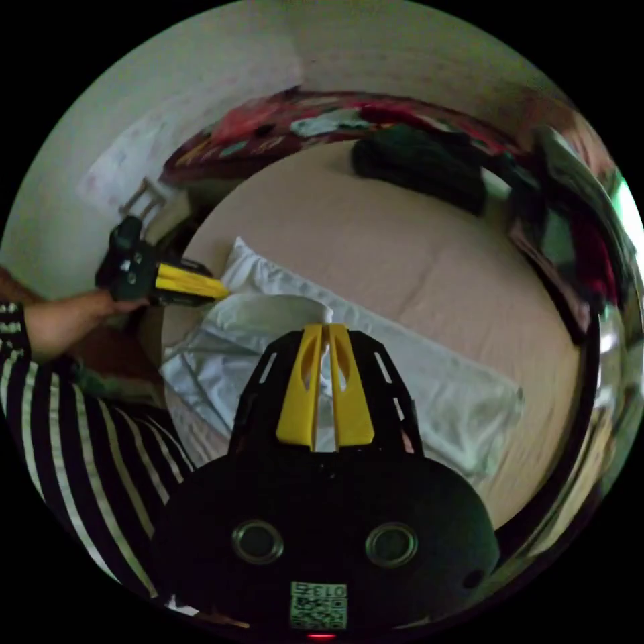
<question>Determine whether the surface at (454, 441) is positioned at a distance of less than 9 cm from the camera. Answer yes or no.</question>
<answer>No</answer>
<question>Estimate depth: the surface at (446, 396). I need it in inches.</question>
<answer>Approximately 8.2 in.</answer>
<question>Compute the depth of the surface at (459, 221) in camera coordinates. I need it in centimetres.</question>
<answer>I'd say 27.8 cm.</answer>
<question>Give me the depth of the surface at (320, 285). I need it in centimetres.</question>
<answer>27.7 cm, roughly.</answer>
